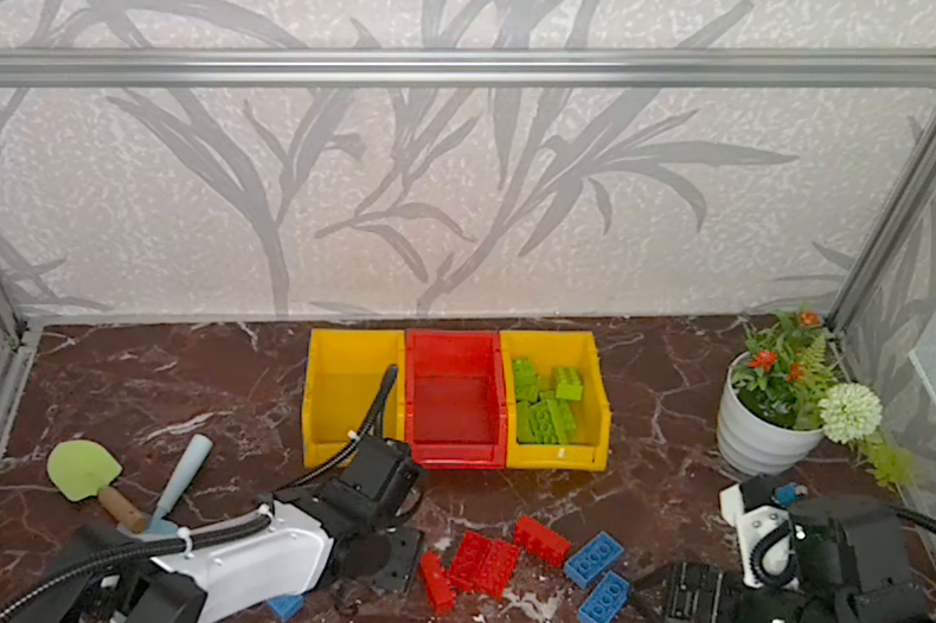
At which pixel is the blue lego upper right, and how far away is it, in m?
(584, 565), 0.966 m
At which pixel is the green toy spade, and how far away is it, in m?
(78, 468), 1.072 m
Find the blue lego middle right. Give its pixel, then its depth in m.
(602, 608), 0.934 m
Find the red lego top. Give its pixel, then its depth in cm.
(534, 537), 98.6 cm
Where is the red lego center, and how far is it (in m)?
(482, 564), 0.968 m
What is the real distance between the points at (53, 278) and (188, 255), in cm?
19.9
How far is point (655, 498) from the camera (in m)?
1.05
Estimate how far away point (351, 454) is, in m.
0.78
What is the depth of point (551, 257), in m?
1.20
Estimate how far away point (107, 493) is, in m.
1.04
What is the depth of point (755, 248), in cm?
118.8
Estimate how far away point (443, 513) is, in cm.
103.3
